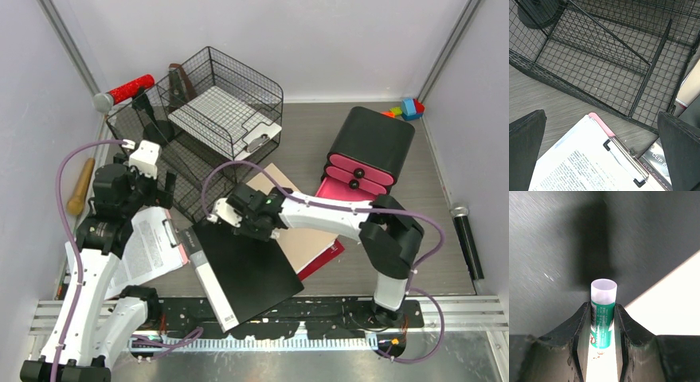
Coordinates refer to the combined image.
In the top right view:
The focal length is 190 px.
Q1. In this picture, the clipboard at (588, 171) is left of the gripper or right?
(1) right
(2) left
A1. (2)

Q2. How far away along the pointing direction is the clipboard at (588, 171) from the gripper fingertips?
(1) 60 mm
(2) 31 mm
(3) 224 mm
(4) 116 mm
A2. (2)

